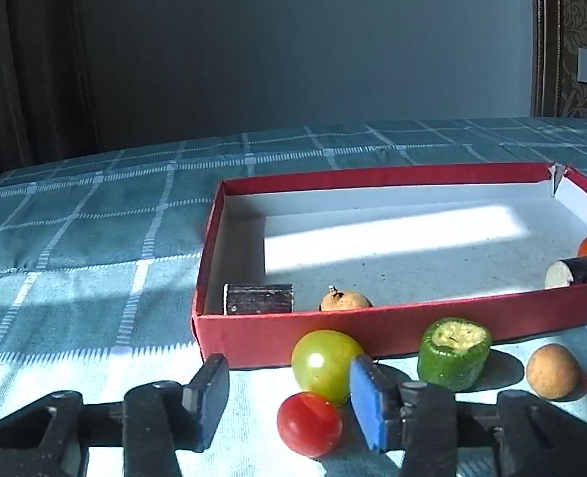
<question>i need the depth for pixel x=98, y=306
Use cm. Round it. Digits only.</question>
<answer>27</answer>
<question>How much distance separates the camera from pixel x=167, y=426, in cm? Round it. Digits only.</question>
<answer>8</answer>
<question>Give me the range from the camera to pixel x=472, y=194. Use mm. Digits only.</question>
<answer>382</answer>
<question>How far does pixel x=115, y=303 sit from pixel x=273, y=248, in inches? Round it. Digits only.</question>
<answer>5</answer>
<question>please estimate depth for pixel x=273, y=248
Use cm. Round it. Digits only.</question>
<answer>33</answer>
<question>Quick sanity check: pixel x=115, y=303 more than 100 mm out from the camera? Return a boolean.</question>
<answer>True</answer>
